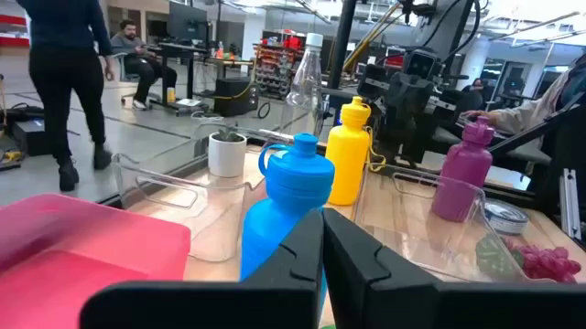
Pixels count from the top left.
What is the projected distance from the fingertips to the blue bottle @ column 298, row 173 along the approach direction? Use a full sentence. The forward distance from the fingertips along the approach axis to the blue bottle @ column 298, row 173 is 7.6 cm.
